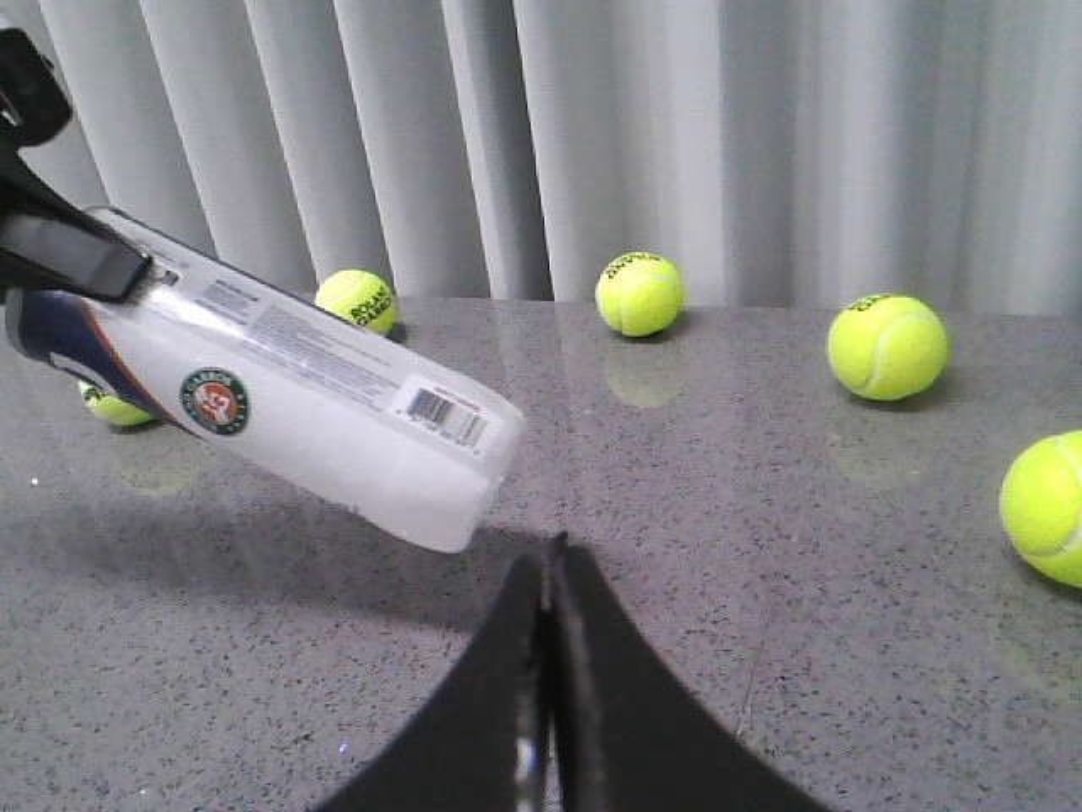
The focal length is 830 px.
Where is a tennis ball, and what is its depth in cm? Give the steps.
Location: (888, 345)
Edge pixels: (888, 295), (888, 400)
Size in pixels = 400 − 295 = 105 px
Real size ≈ 6.3 cm
Distance from the camera = focal length × real size ÷ size in pixels = 830 × 6.3 ÷ 105 = 49.8 cm
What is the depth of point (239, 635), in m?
0.413
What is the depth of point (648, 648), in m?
0.087
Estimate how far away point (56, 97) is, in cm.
37.3
